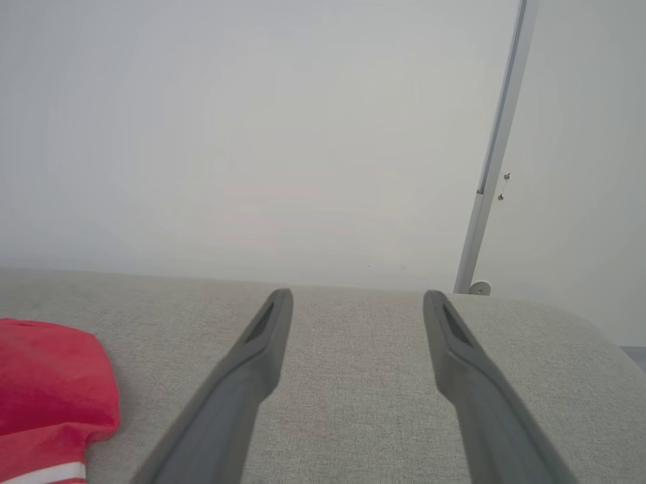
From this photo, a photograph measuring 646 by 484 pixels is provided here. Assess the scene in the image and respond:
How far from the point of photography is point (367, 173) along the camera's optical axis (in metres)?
0.518

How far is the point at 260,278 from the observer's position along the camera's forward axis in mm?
612

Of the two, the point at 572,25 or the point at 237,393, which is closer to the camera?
the point at 237,393

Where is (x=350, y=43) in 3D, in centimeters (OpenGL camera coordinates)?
(3.7, 26.7, -44.3)

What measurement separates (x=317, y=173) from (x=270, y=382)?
45.6 centimetres

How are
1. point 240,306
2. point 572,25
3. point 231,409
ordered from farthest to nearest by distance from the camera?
point 572,25, point 240,306, point 231,409

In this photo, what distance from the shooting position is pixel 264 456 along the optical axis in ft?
0.768

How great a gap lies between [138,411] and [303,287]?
226mm

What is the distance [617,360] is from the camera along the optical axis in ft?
1.084

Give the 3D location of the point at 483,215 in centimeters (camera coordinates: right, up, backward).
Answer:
(29.2, 4.8, -58.6)

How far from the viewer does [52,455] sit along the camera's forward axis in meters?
0.217

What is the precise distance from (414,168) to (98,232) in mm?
532

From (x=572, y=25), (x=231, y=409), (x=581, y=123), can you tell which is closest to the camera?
(x=231, y=409)

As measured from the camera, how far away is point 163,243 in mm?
590

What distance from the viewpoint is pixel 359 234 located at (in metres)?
0.565

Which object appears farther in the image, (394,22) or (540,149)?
(540,149)

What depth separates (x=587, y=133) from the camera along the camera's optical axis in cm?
51.8

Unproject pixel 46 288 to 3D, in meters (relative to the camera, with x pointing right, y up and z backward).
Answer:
(-0.339, -0.057, -0.435)

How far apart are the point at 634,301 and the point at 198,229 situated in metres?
0.892

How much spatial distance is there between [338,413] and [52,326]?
263mm

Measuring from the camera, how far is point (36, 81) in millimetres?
487

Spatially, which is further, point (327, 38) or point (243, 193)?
point (243, 193)

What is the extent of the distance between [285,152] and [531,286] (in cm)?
55.6
